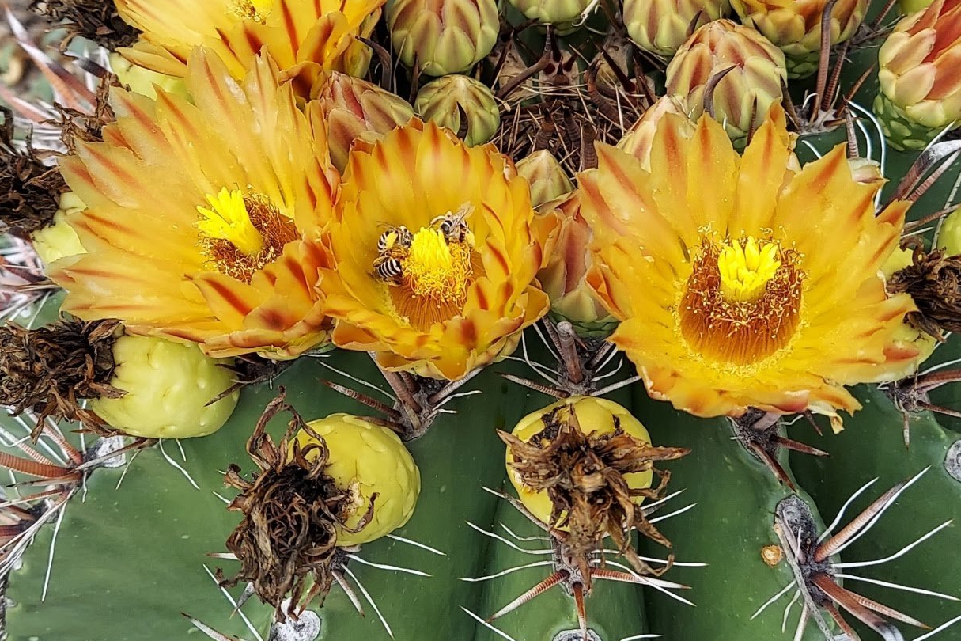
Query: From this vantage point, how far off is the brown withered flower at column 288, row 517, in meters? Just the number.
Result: 0.262
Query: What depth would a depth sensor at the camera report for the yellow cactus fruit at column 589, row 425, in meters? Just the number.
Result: 0.276
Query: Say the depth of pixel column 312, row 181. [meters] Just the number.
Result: 0.276
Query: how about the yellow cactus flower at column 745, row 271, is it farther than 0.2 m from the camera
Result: Yes.
